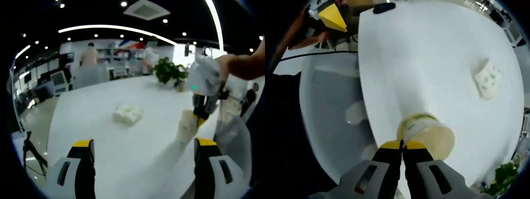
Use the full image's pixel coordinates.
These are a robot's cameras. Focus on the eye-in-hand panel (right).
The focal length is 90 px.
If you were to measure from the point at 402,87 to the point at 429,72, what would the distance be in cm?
7.8

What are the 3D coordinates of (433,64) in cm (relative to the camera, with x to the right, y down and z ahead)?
(8.3, -9.6, 20.8)

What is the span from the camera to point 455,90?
8.06 inches

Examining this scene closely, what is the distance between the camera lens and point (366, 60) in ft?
0.73

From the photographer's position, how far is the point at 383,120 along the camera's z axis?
0.22 m

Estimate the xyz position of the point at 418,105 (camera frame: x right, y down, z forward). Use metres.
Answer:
(0.041, 0.010, 0.215)

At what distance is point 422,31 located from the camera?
0.673 ft

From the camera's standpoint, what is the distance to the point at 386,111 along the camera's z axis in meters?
0.22

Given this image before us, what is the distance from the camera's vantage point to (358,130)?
0.24 metres

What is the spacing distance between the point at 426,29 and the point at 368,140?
0.41 meters

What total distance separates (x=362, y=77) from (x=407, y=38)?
0.574 ft

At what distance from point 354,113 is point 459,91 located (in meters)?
0.31

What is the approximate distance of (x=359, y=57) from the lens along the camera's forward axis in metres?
0.22

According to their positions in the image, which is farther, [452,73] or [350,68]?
[350,68]

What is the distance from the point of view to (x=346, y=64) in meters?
0.22

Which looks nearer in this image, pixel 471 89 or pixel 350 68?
pixel 471 89
